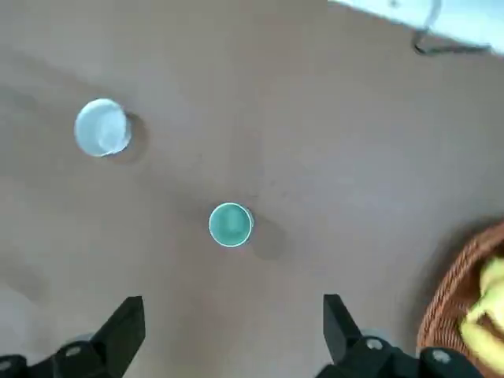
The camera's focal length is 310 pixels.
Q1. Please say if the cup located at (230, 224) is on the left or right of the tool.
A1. left

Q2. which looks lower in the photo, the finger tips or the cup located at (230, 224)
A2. the finger tips

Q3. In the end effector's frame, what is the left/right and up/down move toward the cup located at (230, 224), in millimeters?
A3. 38 to the left / 63 down

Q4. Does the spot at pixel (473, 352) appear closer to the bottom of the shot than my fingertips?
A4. yes

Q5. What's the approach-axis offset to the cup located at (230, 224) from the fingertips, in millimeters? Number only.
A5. 439

